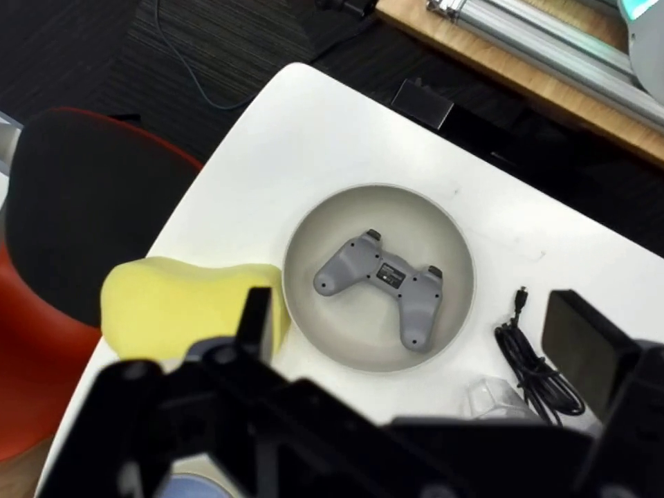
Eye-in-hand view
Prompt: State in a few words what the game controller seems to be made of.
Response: Grey plastic

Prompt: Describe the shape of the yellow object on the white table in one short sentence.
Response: It is a rounded block with a slightly pinched middle.

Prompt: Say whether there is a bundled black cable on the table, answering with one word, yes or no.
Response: Yes

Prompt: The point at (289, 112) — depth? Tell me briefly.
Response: The depth is 63.0 centimetres.

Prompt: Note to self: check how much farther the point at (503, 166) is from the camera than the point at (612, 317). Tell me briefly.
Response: 69.6 centimetres behind.

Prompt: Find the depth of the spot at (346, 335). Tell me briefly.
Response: Approximately 63.5 centimetres.

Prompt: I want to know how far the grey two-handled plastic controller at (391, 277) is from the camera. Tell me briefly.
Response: Around 59.3 centimetres.

